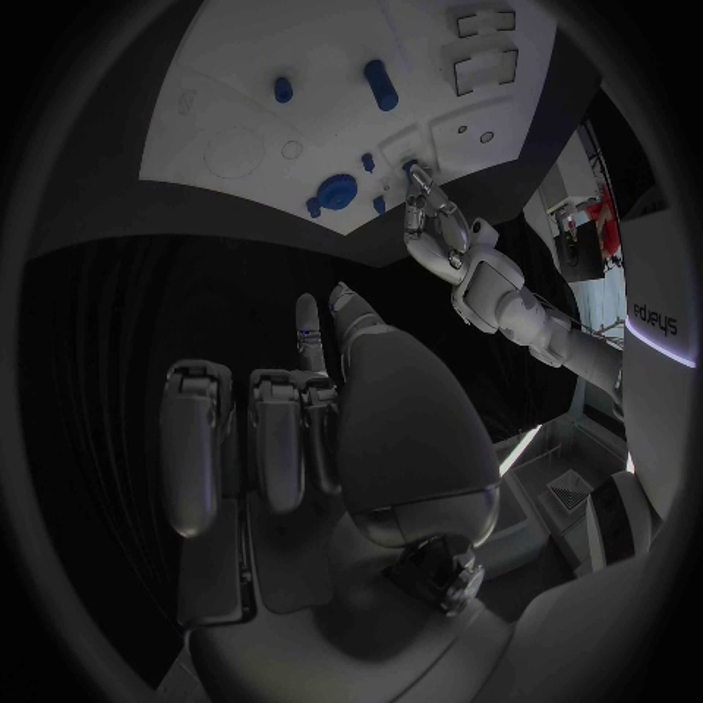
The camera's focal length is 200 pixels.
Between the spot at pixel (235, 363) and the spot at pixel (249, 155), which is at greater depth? the spot at pixel (235, 363)
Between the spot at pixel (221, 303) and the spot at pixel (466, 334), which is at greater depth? the spot at pixel (466, 334)
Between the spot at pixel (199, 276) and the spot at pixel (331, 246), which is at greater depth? the spot at pixel (199, 276)
